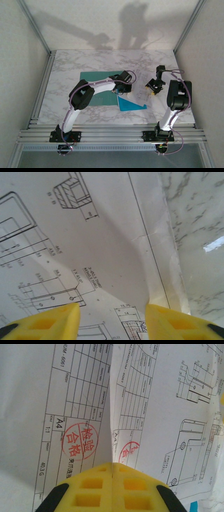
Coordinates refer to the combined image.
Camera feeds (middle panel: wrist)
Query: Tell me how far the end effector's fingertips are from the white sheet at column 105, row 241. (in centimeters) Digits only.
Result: 4.8
